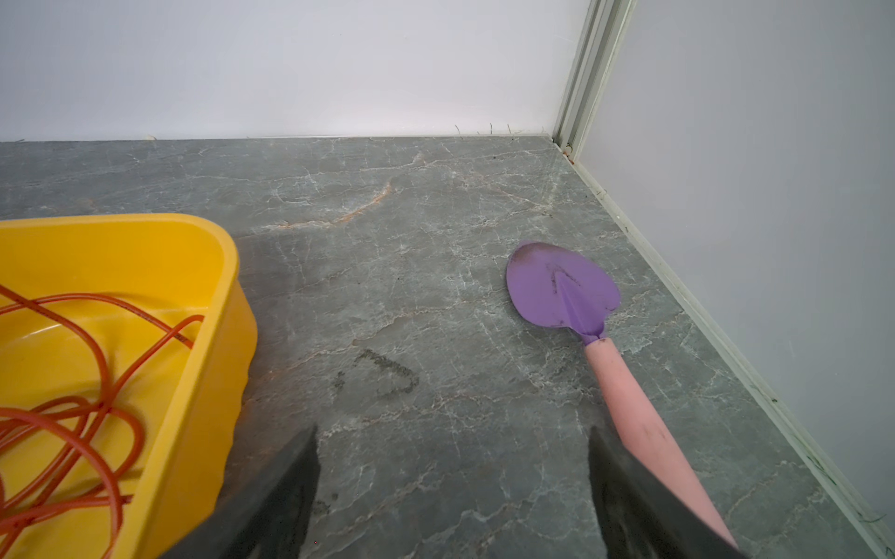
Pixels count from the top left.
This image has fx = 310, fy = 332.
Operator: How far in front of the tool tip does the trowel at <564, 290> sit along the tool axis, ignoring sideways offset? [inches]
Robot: Approx. 4.7 inches.
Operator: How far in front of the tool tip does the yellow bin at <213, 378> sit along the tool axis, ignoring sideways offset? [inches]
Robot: Approx. 1.5 inches.
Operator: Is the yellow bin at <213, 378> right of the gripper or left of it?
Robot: For the yellow bin at <213, 378>, it's left.
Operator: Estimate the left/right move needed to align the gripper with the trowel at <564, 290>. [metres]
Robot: Approximately 0.077 metres to the right.
